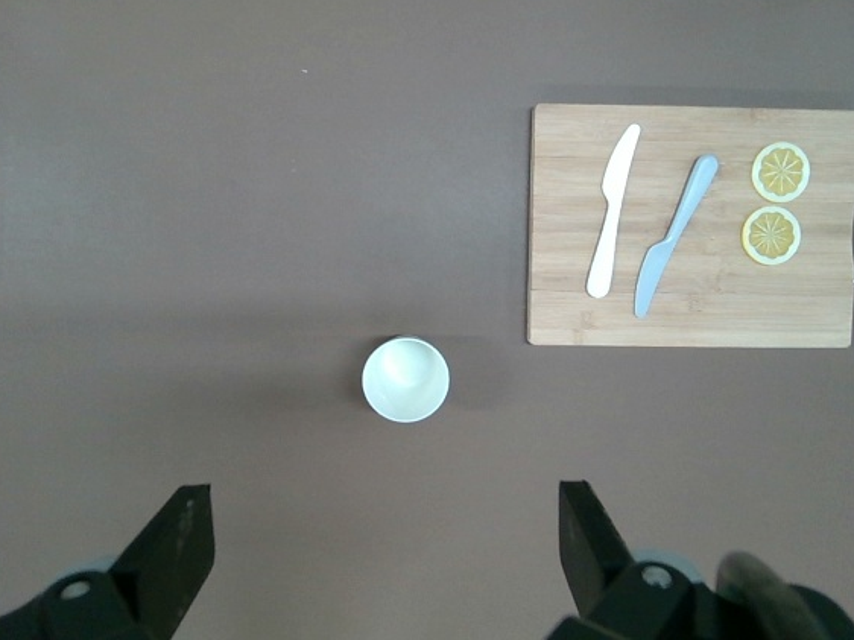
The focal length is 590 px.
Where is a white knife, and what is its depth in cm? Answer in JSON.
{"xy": [613, 209], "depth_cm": 58.2}
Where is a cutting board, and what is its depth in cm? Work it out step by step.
Pixel: (696, 222)
Edge pixels: (527, 223), (853, 231)
Span in the image = sqrt((853 - 527)**2 + (231 - 223)**2) = 326 px
Actual span ~ 33.4 cm
Depth = focal length * actual span / span in the image = 590 * 33.4 / 326 = 60.4 cm
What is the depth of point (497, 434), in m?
0.610
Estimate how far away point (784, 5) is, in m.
0.589
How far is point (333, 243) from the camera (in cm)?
59.7
